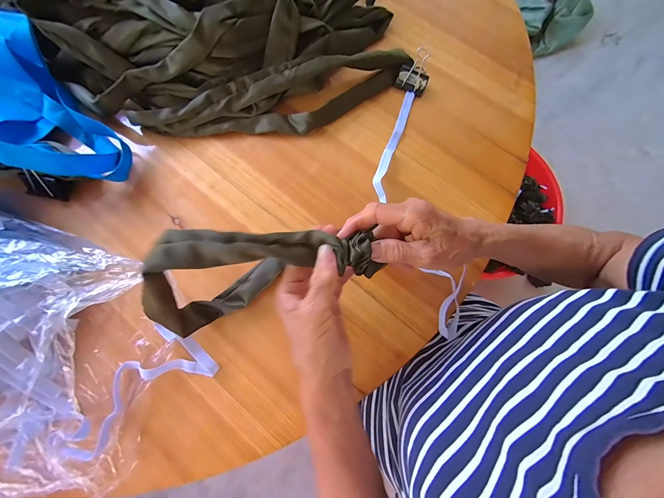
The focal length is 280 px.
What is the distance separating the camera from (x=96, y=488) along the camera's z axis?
262mm

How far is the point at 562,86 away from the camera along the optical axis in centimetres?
126.1

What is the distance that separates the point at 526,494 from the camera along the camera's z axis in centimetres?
16.3

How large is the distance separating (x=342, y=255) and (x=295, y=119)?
241mm

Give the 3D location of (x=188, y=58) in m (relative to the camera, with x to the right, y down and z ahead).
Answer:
(-0.180, -0.239, 0.352)

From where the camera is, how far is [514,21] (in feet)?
1.429

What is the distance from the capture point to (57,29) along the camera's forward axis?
338 mm

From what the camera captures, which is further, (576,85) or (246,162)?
(576,85)

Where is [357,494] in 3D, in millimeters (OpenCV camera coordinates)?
(22, 213, 243)

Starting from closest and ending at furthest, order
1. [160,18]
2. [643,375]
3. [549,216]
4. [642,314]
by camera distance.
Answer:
[643,375] → [642,314] → [160,18] → [549,216]

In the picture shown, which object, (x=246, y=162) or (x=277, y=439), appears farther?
(x=246, y=162)

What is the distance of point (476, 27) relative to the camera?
43.3 cm

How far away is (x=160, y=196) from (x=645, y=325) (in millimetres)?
489

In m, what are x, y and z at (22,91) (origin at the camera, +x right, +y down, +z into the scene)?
(-0.414, -0.211, 0.376)

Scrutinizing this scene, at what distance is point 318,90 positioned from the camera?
0.405 m

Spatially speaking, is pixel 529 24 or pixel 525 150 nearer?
pixel 525 150

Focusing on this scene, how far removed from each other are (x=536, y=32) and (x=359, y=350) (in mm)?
1744

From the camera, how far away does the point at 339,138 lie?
15.41 inches

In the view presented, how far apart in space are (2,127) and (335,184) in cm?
41.3

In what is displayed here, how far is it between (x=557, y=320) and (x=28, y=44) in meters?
0.664

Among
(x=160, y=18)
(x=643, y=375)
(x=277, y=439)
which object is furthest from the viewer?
(x=160, y=18)

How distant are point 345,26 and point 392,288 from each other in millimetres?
382

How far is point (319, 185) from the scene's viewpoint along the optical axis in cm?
36.6
